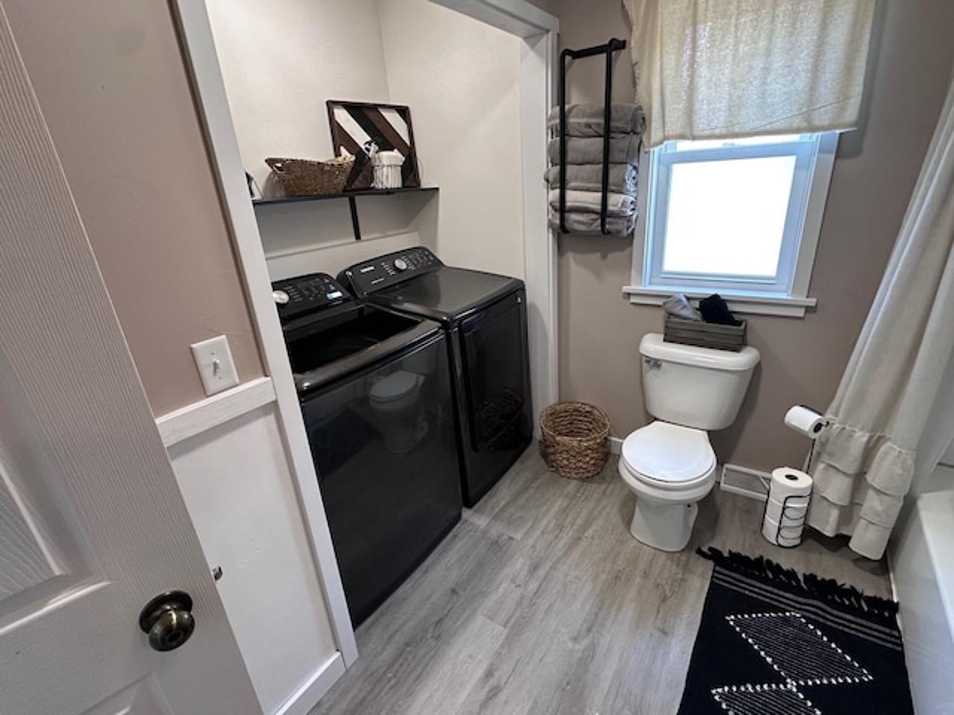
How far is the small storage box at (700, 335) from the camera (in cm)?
190.6
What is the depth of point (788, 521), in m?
1.782
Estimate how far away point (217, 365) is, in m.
0.986
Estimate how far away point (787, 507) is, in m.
1.776
